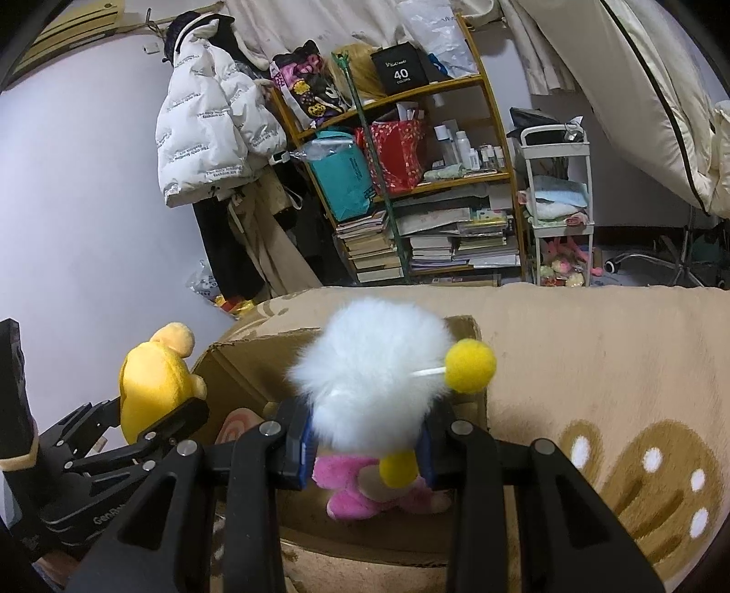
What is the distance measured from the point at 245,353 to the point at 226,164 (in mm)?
692

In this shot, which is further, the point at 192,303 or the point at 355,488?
the point at 192,303

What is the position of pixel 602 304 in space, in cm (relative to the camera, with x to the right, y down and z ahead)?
(29.2, 0.2, 25.3)

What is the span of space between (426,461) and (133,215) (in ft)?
4.310

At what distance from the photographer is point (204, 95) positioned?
0.589 meters

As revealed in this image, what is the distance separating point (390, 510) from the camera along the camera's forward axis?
179 mm

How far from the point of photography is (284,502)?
208mm

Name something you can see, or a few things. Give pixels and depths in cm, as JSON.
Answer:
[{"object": "box", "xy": [256, 365], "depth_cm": 25.6}, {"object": "pink plush", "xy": [351, 488], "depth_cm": 16.5}, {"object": "white fluffy toy", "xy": [370, 374], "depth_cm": 8.0}]

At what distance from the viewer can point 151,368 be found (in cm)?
13.5

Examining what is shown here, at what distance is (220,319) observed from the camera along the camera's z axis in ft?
3.997

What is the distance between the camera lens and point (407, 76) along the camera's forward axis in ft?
2.107

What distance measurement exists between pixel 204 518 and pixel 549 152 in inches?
31.64

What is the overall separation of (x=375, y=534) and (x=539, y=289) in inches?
13.40

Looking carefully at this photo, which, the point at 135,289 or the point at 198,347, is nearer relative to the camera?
the point at 135,289

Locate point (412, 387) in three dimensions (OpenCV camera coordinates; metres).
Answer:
(0.014, 0.024, 0.078)

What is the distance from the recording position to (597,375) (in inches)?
7.60

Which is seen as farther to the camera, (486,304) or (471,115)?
(471,115)

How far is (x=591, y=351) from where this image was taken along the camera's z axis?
0.708 ft
